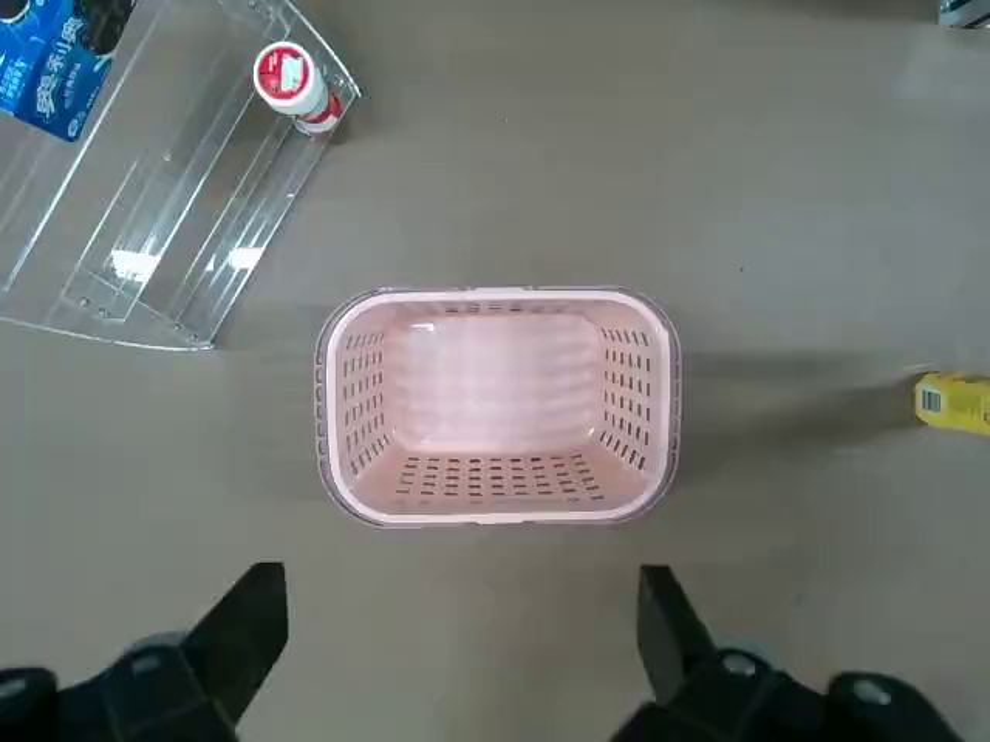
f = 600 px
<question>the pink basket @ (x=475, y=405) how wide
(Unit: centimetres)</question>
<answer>19.7 cm</answer>
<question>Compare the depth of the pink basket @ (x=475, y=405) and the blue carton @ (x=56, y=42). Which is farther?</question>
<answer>the pink basket</answer>
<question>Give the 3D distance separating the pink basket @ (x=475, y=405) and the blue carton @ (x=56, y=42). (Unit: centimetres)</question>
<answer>45.5 cm</answer>
